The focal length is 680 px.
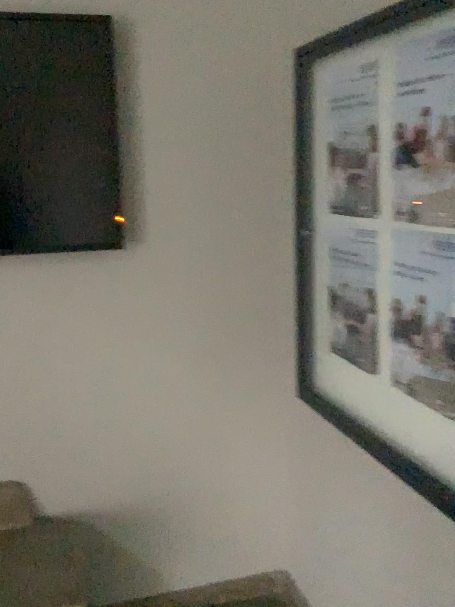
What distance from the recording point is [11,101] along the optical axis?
6.68ft

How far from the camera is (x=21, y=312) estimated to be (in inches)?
88.8

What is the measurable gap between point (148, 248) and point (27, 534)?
1.03m

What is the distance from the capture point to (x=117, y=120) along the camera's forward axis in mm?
2179

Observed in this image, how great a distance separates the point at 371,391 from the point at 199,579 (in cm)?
120

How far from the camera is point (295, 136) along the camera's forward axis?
2328mm

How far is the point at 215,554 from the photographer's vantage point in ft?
8.67

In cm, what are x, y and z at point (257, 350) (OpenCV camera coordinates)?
(11, 17, 253)

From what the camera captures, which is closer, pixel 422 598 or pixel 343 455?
pixel 422 598

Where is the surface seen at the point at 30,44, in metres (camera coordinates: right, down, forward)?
(-0.60, -0.79, 2.03)

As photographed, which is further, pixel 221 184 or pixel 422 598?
pixel 221 184

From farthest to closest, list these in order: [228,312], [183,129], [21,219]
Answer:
1. [228,312]
2. [183,129]
3. [21,219]

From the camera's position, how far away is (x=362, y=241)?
1893 millimetres

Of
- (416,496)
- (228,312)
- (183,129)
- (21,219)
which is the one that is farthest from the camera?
(228,312)

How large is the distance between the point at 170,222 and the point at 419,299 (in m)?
1.00

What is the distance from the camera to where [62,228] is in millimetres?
2150

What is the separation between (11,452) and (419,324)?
1457 mm

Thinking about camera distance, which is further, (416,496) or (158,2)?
(158,2)

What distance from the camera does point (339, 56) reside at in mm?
1899

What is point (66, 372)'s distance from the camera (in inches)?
92.0

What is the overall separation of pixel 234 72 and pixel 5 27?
760mm

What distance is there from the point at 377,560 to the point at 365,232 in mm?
932

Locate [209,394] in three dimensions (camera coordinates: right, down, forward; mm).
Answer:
(-68, 334, 2508)
